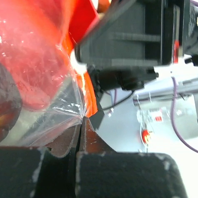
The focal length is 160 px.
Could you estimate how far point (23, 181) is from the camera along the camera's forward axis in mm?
28

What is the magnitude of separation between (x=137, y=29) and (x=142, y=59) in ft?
0.089

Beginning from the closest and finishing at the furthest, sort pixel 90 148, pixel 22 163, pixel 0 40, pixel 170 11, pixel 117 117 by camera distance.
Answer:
pixel 22 163, pixel 90 148, pixel 0 40, pixel 170 11, pixel 117 117

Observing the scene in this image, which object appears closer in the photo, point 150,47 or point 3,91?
point 3,91

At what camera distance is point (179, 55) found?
15.1 centimetres

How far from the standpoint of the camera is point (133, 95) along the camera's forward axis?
0.784m

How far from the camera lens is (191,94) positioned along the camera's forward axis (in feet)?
2.296

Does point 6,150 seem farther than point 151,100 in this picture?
No

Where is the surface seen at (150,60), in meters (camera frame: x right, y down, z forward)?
(0.047, -0.035, 0.150)

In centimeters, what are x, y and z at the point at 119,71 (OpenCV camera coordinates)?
(5.0, -6.9, 41.5)

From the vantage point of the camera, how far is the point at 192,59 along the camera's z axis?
0.254 m

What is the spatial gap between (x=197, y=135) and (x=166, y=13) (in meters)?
0.780

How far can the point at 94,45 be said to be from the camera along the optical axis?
124 millimetres

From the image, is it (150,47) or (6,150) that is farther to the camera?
(150,47)

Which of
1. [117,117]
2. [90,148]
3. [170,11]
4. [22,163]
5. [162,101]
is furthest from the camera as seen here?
[162,101]

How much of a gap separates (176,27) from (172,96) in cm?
62.6

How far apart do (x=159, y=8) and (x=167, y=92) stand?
63.0cm

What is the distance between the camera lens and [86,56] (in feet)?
0.395

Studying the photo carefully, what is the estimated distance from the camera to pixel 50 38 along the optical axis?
0.407 ft

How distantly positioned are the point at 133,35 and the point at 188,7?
56mm

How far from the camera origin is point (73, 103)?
108mm

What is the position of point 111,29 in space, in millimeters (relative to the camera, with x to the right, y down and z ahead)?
(10, -56, 132)

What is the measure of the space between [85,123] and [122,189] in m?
0.093
